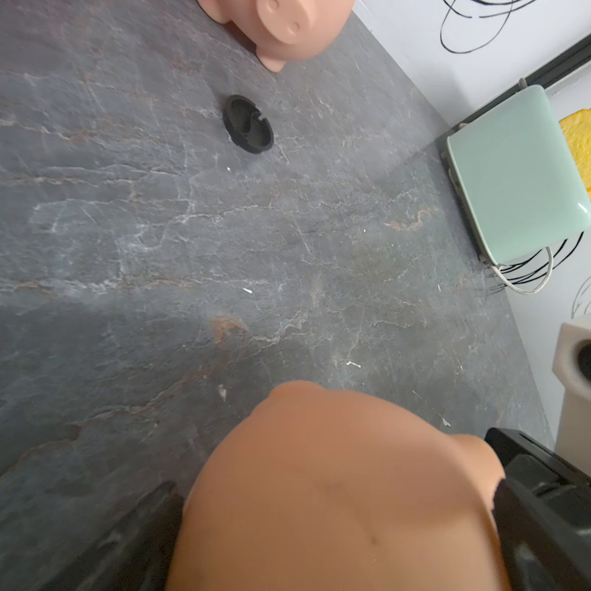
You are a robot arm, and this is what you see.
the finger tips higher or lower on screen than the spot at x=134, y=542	higher
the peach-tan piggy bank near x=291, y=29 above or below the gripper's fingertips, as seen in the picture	above
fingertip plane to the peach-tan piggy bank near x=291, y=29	0.20 meters
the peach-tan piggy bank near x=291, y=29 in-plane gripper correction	0.03 meters left, then 0.14 meters up
